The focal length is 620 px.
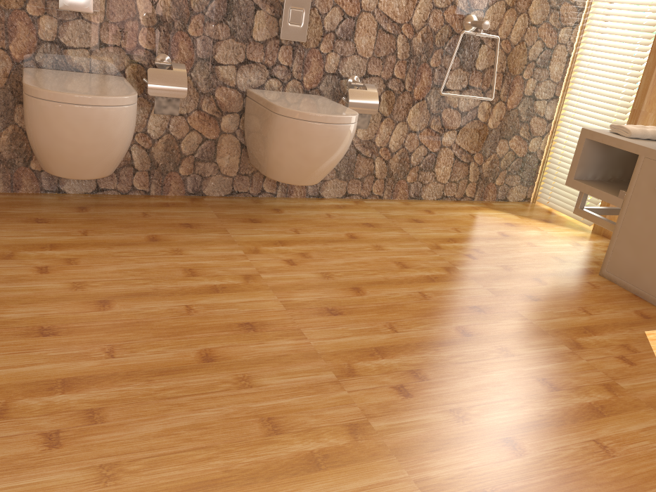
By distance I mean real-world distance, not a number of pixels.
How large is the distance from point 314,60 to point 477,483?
205 centimetres

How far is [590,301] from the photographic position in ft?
7.87

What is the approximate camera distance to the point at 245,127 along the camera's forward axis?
2.79 m

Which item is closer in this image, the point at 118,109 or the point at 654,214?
the point at 118,109

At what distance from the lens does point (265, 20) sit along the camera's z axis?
2672 mm

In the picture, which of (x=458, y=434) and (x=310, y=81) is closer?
(x=458, y=434)

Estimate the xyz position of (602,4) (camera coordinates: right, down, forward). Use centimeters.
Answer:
(144, -127, 329)

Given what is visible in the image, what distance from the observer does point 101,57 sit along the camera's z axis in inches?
97.3

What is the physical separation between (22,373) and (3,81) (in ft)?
4.58

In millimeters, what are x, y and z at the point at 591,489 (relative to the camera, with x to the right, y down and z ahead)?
(581, 537, 1365)

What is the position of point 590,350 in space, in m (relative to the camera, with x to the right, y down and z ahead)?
(0.85, 0.34, 2.00)

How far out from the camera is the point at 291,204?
2.97m

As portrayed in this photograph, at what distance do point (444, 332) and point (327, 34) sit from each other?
1527 millimetres

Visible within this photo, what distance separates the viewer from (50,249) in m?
2.10

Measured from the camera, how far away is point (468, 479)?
1.34m

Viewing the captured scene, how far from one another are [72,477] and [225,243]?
1298 mm

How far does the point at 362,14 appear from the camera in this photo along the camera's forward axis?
9.30 ft

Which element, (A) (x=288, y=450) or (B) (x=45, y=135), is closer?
(A) (x=288, y=450)

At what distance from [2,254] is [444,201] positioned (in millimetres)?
2226

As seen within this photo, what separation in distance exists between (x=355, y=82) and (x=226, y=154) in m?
0.68

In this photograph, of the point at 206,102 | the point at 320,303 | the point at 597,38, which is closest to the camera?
the point at 320,303

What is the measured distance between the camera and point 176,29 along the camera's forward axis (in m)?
2.54

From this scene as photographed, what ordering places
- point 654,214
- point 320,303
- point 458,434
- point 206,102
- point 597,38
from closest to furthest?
point 458,434
point 320,303
point 654,214
point 206,102
point 597,38
